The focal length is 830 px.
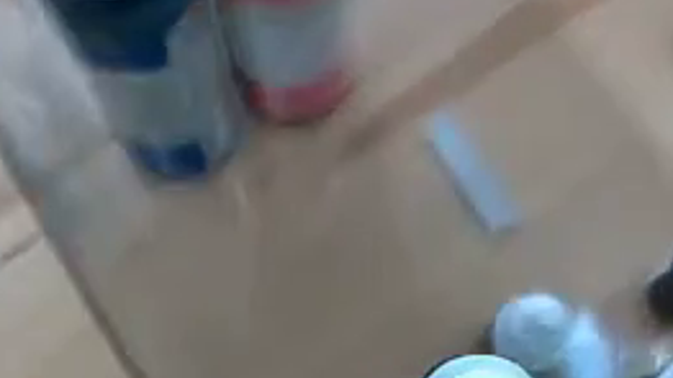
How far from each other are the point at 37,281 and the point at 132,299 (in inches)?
1.06

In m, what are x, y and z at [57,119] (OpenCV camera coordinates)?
(-0.082, -0.020, 0.260)

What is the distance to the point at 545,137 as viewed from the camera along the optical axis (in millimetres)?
256

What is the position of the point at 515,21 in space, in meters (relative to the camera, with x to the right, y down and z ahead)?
(0.058, -0.054, 0.273)

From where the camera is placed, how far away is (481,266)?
24.0cm

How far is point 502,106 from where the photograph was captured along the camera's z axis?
26.1 centimetres

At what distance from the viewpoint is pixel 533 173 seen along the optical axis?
0.824ft

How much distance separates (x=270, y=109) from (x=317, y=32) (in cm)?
3.9

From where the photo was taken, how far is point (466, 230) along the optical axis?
0.244 meters

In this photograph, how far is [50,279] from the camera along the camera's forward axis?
0.786 feet

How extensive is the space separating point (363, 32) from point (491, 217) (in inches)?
2.88

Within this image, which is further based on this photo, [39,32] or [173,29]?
[39,32]

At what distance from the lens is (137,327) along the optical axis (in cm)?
23.4

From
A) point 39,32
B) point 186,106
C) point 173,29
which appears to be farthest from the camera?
point 39,32

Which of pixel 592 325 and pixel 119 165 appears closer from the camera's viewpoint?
pixel 592 325

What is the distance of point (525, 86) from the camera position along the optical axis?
0.264 m

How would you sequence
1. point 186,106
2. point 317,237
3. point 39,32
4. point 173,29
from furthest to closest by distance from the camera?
point 39,32, point 317,237, point 186,106, point 173,29

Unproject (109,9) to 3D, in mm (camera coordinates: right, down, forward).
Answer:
(-44, -35, 174)

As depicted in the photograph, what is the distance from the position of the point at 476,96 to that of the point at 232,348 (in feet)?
0.352

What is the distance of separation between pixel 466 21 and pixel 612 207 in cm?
7.6

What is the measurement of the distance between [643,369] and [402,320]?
7.1cm

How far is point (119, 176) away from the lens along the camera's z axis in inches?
9.93

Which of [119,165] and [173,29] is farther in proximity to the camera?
[119,165]
